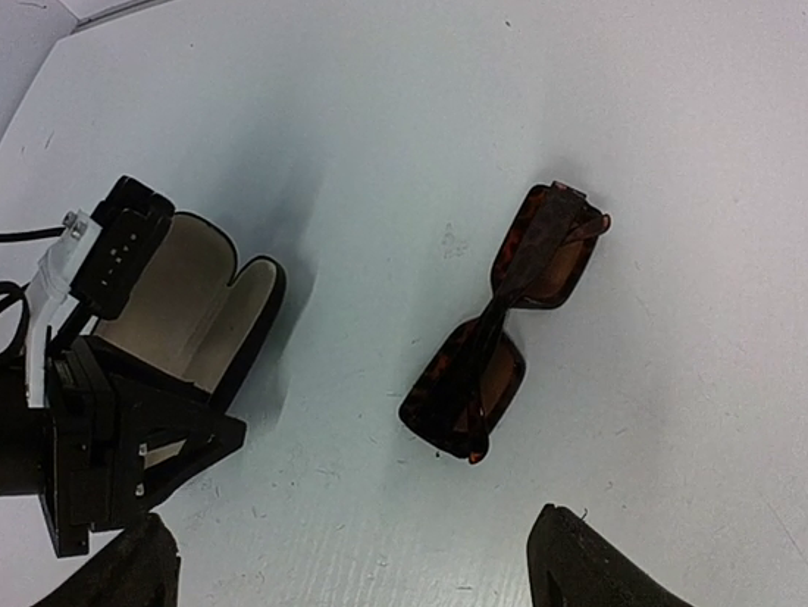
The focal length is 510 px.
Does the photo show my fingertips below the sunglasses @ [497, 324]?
Yes.
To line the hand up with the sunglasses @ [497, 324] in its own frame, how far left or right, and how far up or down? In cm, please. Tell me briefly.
Move 6.6 centimetres to the right and 2.5 centimetres down.
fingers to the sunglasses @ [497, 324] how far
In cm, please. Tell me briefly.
15.0 centimetres, roughly.
